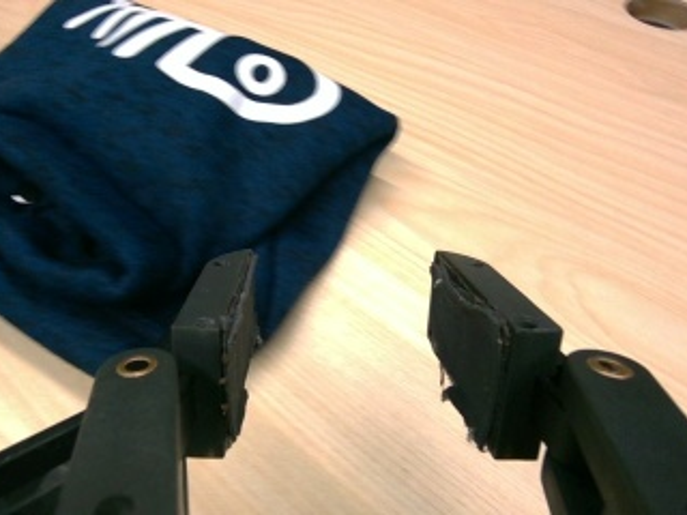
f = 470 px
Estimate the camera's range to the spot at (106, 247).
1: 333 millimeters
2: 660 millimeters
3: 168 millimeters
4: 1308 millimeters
3: 168 millimeters
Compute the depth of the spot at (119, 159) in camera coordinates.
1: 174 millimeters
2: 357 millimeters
1: 174 millimeters
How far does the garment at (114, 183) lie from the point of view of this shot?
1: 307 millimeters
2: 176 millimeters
2: 176 millimeters
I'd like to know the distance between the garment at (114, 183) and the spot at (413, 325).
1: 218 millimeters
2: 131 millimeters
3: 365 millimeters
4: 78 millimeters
2: 131 millimeters
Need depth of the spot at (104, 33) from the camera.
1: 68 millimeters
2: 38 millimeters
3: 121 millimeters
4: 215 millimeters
4: 215 millimeters
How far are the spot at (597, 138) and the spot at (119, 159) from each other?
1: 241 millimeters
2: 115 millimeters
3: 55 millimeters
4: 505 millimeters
1: 241 millimeters
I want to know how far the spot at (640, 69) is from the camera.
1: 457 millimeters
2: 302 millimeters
2: 302 millimeters
